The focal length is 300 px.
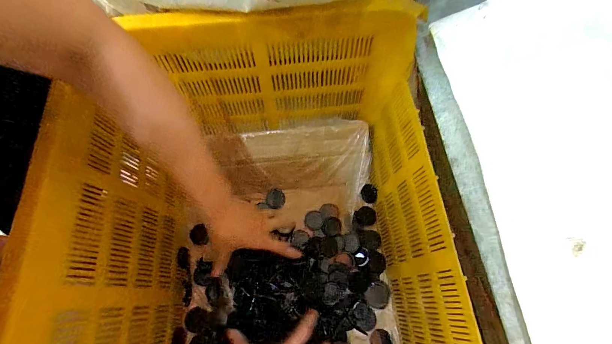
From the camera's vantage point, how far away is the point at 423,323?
39.7 centimetres

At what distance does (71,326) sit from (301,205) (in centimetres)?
35.2

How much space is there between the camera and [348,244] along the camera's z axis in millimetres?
519

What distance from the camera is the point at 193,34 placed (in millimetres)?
373

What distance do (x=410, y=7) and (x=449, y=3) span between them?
0.08 metres

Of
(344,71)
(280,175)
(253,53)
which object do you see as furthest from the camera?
(280,175)

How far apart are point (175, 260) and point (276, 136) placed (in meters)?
0.26

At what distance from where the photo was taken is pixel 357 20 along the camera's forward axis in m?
0.37

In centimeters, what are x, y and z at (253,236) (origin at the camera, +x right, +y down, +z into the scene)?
(-7.4, 9.0, 42.4)

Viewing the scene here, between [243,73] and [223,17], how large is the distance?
8.0 centimetres

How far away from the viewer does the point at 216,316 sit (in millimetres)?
464

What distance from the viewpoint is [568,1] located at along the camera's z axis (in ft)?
1.02

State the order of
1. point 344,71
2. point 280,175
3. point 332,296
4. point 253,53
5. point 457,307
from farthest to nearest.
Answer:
point 280,175 → point 332,296 → point 344,71 → point 253,53 → point 457,307

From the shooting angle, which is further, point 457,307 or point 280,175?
point 280,175

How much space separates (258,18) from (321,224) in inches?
13.23

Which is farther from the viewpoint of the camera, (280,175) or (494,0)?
(280,175)

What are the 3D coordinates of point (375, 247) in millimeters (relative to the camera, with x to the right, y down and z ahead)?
(119, 129, 516)

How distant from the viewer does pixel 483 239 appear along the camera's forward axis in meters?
0.30

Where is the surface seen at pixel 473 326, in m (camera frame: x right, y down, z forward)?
(0.174, 0.160, 0.313)

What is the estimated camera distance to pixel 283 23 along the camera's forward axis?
36.3cm

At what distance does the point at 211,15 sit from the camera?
360 millimetres

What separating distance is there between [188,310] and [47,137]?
309mm

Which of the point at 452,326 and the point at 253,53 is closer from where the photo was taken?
the point at 452,326
